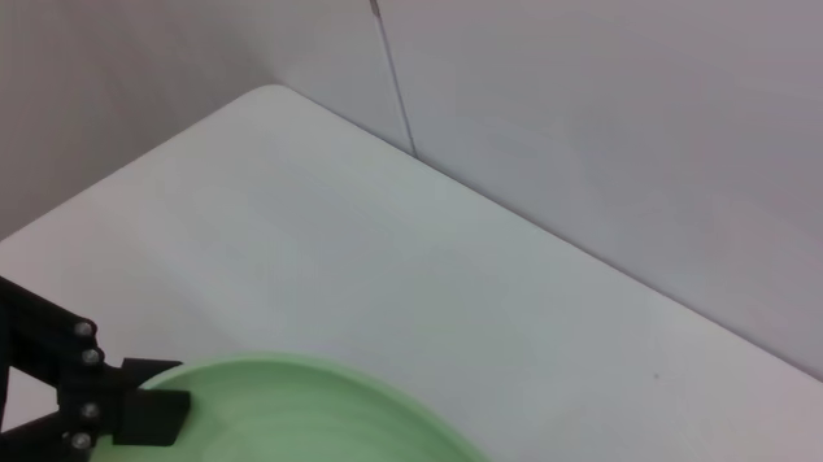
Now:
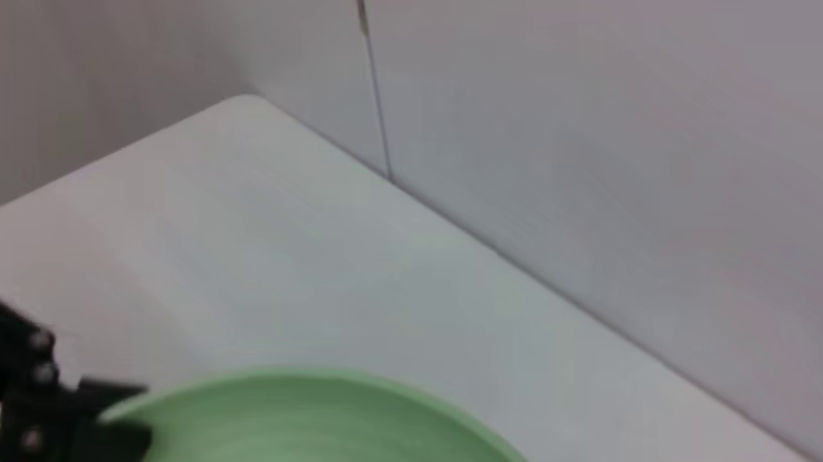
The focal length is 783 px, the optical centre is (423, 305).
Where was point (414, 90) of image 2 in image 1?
[428, 66]
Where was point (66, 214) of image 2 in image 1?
[108, 218]
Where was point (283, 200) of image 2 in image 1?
[312, 186]
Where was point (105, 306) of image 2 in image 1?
[152, 303]
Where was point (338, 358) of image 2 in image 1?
[376, 335]
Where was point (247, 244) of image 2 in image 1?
[280, 232]
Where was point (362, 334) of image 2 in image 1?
[398, 310]
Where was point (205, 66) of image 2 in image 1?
[226, 61]
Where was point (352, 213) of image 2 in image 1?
[379, 193]
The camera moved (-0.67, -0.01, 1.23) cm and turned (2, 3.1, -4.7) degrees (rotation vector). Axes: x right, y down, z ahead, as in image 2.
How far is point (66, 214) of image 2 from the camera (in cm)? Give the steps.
Match in image 1: (108, 218)
Lens distortion: small
Corrected for the turn = (108, 218) rotated by (-2, -3.1, 4.7) degrees = (66, 216)
Disparity in y = 216 − 214 = 2 px, too small to triangulate
Depth ≈ 62.1 cm
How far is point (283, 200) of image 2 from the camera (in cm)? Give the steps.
Match in image 1: (312, 186)
Lens distortion: small
Corrected for the turn = (312, 186) rotated by (-2, -3.1, 4.7) degrees = (278, 202)
Disparity in x = 278 − 283 = -5 px, too small to triangulate
Depth ≈ 60.2 cm
